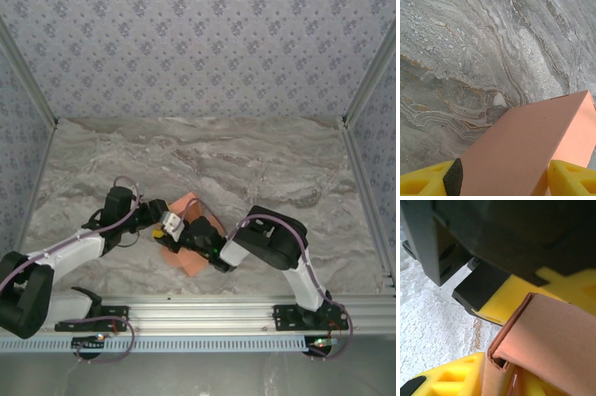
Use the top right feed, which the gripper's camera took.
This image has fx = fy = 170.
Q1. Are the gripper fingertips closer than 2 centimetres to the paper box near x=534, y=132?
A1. no

